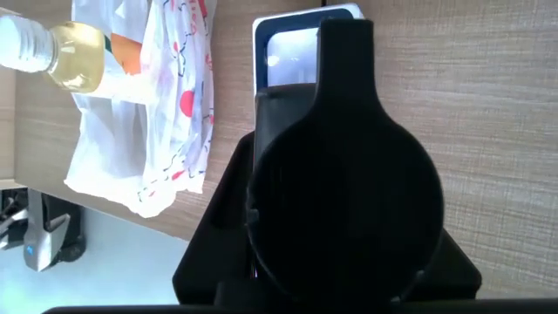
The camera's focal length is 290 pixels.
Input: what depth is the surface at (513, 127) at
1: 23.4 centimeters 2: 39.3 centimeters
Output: 1
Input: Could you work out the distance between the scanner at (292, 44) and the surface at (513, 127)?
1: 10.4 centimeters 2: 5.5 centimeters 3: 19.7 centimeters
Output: 3
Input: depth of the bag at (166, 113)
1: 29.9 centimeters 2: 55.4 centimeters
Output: 1
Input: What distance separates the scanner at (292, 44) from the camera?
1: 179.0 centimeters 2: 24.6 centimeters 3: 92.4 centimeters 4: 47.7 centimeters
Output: 2
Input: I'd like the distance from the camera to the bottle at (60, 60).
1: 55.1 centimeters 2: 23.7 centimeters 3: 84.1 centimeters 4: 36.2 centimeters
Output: 2
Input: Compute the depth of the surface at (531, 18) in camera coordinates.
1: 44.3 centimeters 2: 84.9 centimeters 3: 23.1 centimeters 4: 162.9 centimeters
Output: 3
